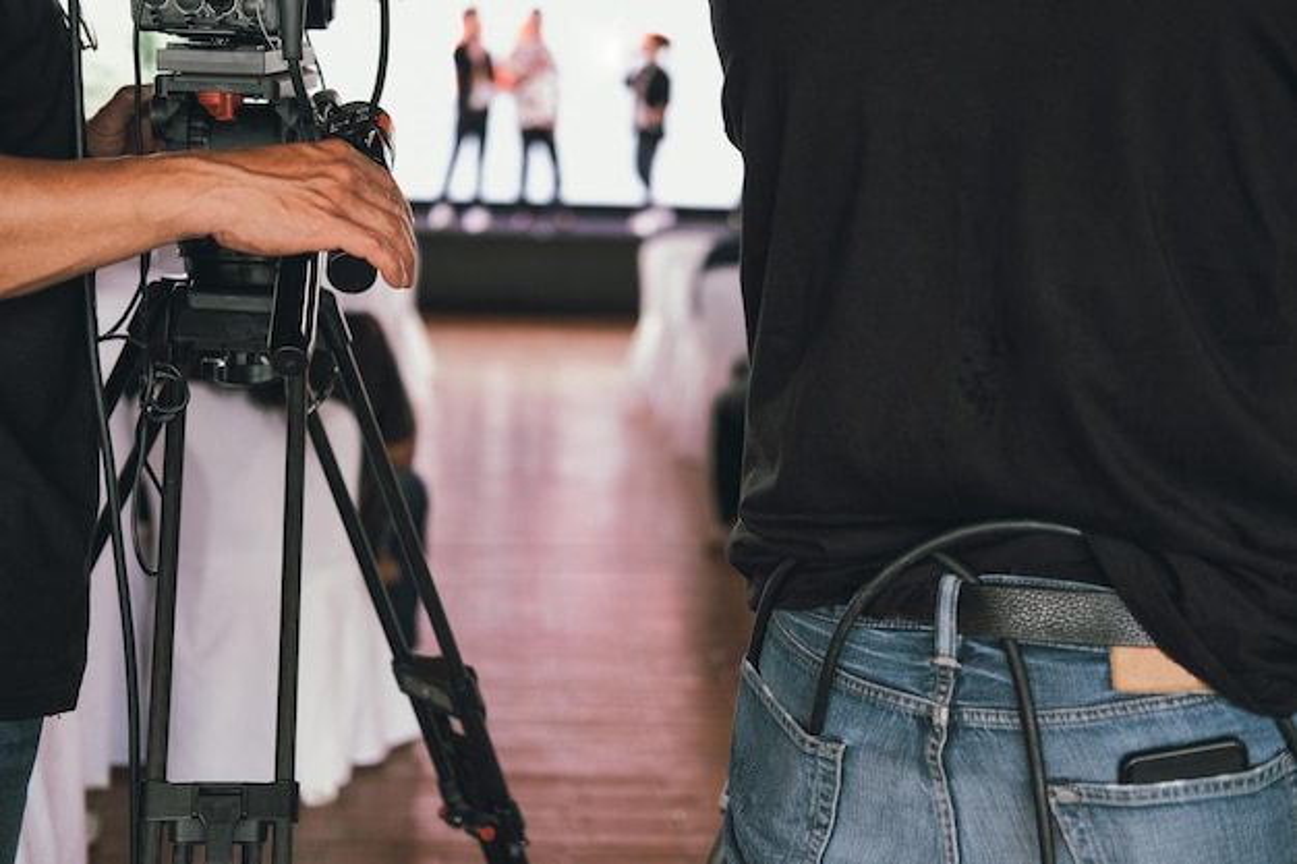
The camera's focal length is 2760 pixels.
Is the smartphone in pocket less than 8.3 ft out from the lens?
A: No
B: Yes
B
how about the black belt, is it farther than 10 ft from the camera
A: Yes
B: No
B
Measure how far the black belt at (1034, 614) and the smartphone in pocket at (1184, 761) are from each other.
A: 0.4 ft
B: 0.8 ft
A
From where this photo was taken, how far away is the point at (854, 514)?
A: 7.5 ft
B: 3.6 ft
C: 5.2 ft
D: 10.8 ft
C
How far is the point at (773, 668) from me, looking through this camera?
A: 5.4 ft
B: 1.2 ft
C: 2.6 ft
A
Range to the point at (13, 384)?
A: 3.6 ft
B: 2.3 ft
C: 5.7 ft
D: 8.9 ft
C
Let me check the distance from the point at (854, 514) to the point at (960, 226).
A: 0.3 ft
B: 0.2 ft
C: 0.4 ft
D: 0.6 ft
D
